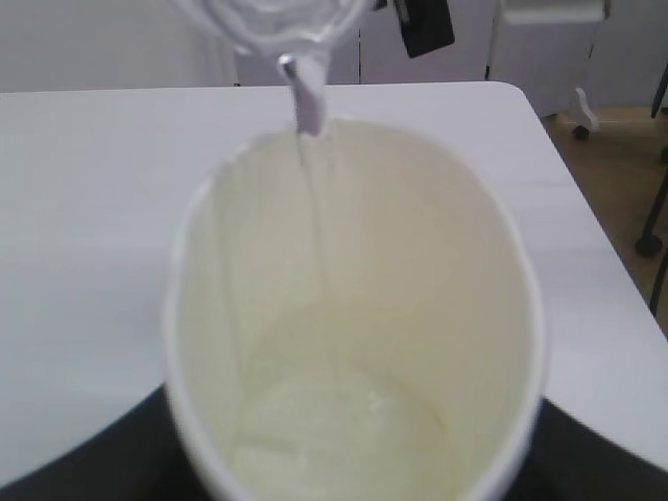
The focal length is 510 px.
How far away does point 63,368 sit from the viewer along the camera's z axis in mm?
279

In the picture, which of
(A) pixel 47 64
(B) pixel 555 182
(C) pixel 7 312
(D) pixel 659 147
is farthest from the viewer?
(D) pixel 659 147

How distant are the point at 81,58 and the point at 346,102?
525 mm

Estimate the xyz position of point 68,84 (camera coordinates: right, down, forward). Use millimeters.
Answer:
(-403, -227, 787)

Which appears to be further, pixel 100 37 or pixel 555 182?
pixel 100 37

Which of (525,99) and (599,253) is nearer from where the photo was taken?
(599,253)

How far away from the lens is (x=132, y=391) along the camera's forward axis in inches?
10.47

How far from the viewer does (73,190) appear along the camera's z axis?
415mm

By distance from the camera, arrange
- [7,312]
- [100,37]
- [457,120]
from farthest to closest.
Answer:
[100,37], [457,120], [7,312]

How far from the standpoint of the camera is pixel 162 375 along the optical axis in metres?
0.272

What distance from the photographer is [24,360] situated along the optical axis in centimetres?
28.5

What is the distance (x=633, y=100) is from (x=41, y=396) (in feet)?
6.991

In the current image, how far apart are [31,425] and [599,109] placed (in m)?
2.069

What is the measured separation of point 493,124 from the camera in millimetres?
472

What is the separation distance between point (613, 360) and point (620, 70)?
1878 millimetres

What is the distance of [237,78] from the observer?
1614 mm

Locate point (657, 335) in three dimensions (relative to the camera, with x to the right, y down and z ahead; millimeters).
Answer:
(174, 55, 280)

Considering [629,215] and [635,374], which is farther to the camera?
[629,215]

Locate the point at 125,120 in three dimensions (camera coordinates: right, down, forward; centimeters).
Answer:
(-20.5, -11.1, 50.8)

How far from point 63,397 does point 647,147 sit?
79.32 inches

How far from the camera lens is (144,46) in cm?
102.4

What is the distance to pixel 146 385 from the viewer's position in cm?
26.8

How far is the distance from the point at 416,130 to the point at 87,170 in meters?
0.286
